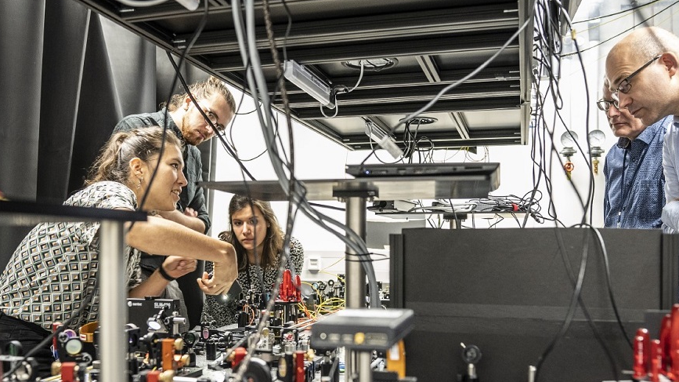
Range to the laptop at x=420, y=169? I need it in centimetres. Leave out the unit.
159.9
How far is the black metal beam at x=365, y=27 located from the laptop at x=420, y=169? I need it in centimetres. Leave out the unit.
58.4
